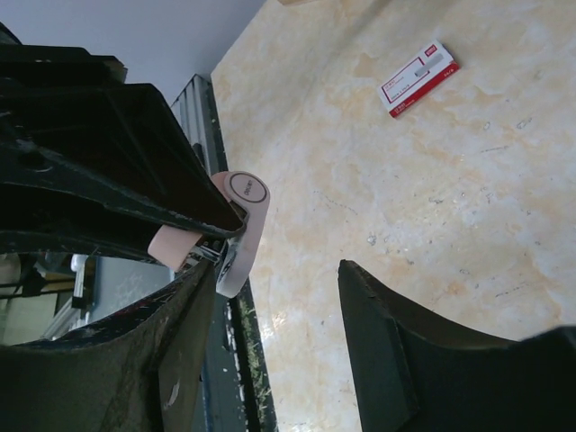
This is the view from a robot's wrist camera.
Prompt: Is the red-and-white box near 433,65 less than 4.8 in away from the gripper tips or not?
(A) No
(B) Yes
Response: A

